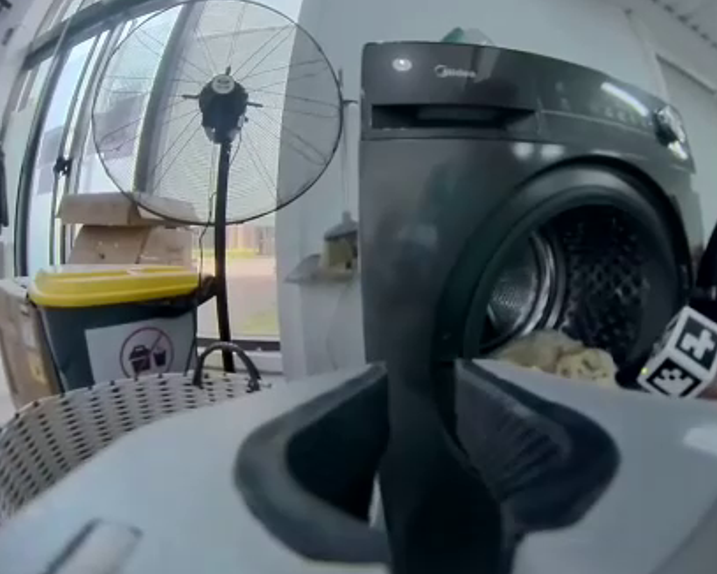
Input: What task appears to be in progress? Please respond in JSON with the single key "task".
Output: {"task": "handling laundry at a washing machine"}
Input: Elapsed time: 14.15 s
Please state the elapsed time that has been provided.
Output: The elapsed time is 14.15 s.
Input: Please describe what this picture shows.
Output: The picture shows a wrist-level or hand-held gripper view of a dark front-loading washing machine with its drum visible, beside a large standing fan, a yellow-lidded bin, cardboard boxes and a woven basket near a window.
Input: How far does the camera sit from the fan @ (217, 113)?
Output: Looks like 0.681m.
Input: The point at (414, 411) is how far from the camera?
Output: The depth is 0.278m.
